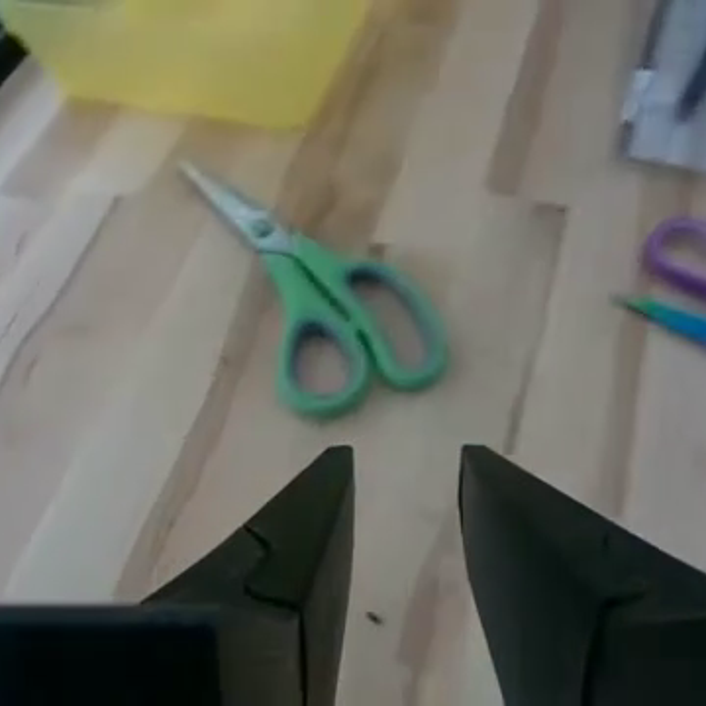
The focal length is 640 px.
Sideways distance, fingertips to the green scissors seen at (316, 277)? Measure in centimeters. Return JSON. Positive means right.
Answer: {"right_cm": -2.6}
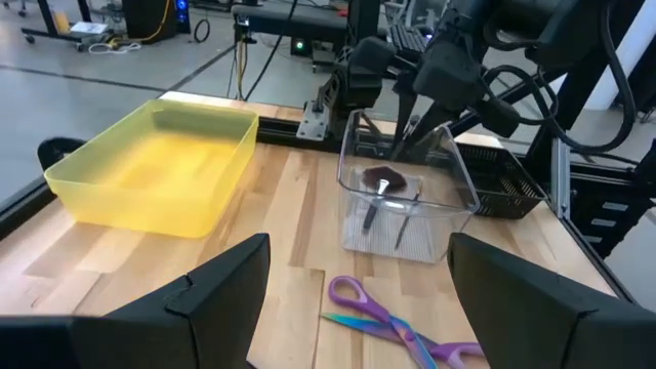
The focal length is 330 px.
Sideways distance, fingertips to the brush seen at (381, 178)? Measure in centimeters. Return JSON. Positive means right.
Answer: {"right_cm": 7.1}
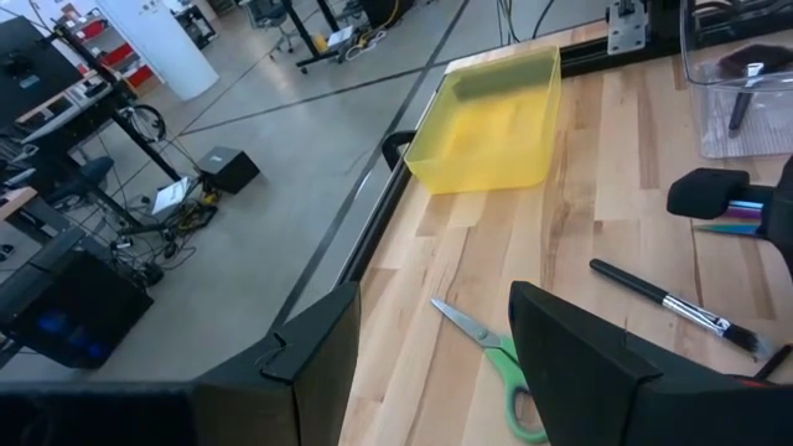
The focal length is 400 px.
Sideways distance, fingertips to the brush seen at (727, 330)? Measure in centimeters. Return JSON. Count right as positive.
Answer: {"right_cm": 23.8}
